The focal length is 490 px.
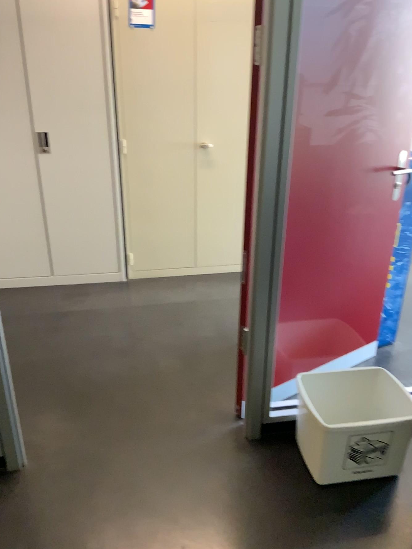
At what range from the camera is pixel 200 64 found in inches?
121

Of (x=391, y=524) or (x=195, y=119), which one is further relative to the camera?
(x=195, y=119)

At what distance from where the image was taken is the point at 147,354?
2.71m

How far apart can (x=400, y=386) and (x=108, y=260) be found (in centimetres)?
212

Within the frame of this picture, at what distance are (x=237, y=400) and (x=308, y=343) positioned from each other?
18.4 inches

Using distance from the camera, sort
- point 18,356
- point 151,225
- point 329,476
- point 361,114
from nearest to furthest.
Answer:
point 329,476 → point 361,114 → point 18,356 → point 151,225

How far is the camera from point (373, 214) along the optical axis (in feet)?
7.71

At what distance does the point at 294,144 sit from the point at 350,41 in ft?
1.45

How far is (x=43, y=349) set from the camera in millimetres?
2728

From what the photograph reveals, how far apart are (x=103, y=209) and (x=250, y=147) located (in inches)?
72.2

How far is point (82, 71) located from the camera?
116 inches

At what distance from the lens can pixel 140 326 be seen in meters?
2.98

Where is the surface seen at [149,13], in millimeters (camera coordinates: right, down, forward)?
(-335, -1552, 2885)

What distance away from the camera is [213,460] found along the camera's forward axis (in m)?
2.03

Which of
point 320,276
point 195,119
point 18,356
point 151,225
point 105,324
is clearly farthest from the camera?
point 151,225

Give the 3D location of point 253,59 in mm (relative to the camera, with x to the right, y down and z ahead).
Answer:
(151, -687, 1556)

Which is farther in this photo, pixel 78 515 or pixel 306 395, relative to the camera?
pixel 306 395

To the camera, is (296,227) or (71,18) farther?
(71,18)

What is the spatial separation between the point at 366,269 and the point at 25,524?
1838 mm

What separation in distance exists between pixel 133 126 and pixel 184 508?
2.28 metres

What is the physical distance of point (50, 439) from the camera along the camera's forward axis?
6.96 ft

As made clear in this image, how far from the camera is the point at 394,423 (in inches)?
72.5

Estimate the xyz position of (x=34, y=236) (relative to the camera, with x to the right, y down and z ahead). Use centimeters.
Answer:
(-116, -25, 332)
